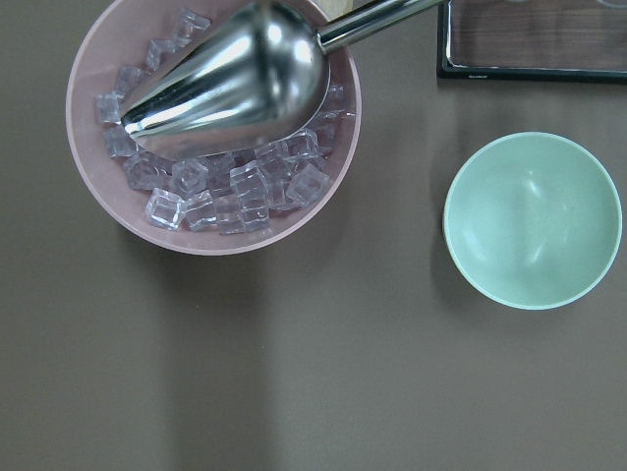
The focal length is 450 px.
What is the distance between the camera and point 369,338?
1.318 feet

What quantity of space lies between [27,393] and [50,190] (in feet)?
0.591

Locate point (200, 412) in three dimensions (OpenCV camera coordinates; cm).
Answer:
(-9.9, 15.5, 39.9)

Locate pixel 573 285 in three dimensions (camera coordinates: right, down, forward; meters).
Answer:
(0.206, 0.040, 0.359)

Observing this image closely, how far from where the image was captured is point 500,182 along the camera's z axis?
1.297 ft

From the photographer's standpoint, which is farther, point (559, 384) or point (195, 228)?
point (559, 384)

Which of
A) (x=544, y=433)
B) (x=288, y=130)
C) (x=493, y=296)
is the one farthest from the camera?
(x=544, y=433)

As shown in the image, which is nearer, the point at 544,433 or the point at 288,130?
the point at 288,130

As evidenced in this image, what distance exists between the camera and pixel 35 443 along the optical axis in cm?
39.8

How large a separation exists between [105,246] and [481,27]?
38.7 centimetres

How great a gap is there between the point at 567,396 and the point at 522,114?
0.834 feet

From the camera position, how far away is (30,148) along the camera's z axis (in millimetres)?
404

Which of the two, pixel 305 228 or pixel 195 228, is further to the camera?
pixel 305 228

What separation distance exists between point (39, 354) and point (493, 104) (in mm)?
460

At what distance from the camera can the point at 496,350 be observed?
1.319 feet

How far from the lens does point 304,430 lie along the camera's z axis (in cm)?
39.9

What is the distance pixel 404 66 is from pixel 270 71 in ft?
0.538

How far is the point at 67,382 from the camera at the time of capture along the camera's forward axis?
399mm

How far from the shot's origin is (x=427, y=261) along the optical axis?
0.404m

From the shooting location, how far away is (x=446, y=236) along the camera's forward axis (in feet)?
1.141

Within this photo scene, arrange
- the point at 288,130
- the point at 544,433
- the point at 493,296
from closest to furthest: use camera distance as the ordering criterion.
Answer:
the point at 288,130 < the point at 493,296 < the point at 544,433

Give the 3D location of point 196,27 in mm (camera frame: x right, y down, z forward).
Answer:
(-90, -160, 348)

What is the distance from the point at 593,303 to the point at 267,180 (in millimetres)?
307
